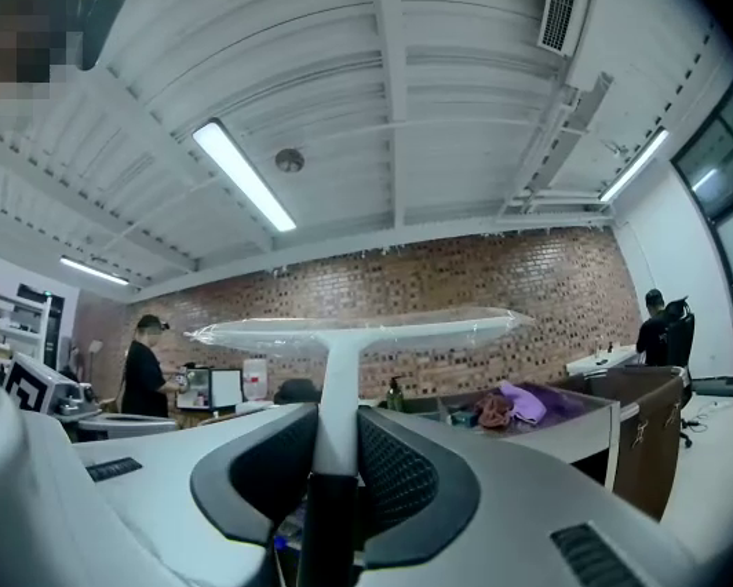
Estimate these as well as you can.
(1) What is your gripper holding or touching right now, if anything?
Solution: My gripper doesn't appear to be holding anything.
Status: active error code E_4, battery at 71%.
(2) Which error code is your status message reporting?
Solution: The status message reports error code E_4.
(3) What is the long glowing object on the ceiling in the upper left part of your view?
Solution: A ceiling light fixture
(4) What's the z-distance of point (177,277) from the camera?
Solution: Somewhere near 3.77 m.
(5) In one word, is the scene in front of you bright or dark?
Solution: Bright
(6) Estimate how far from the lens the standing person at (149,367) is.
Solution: Maybe 1.45 m.
